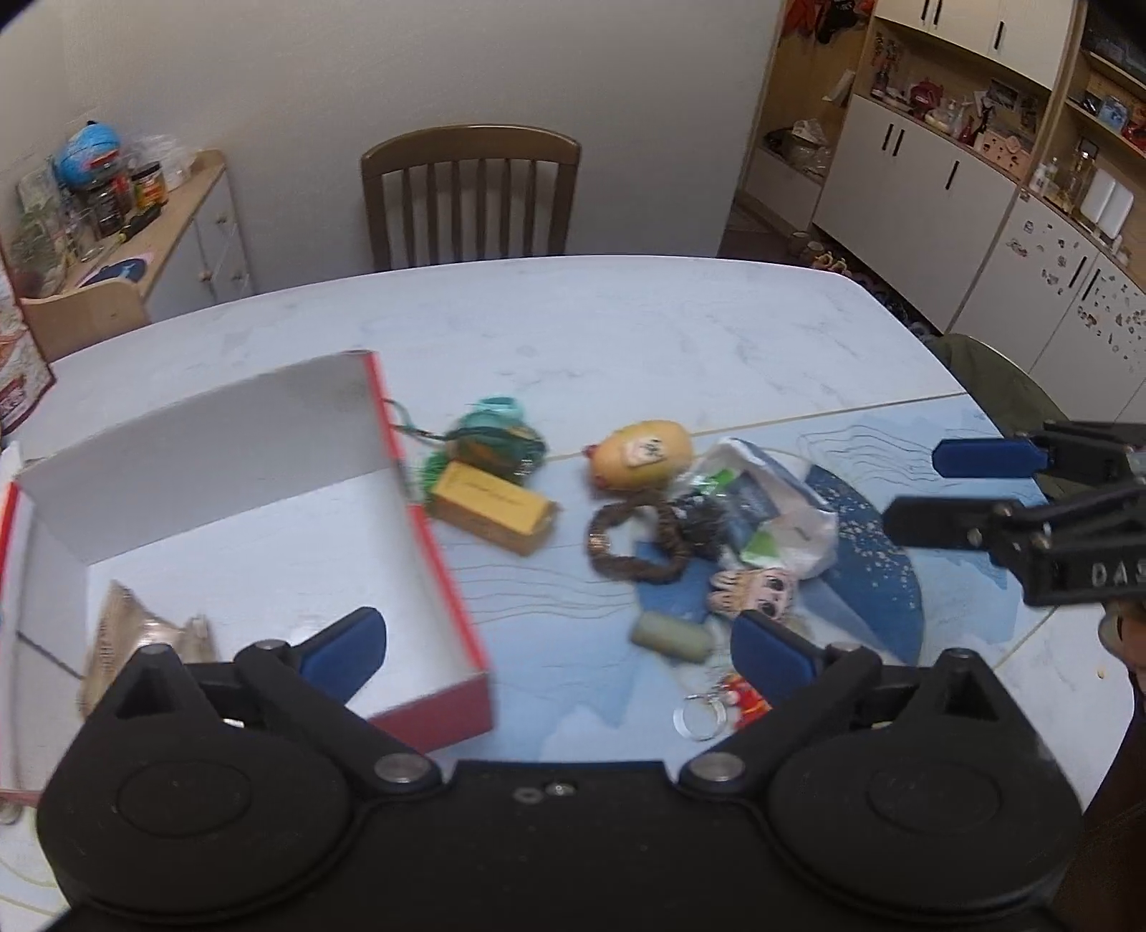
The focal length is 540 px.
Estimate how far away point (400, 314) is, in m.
0.50
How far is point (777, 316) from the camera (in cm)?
57.8
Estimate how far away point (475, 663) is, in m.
0.20
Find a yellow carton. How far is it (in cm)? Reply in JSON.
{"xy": [479, 502], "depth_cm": 33.4}
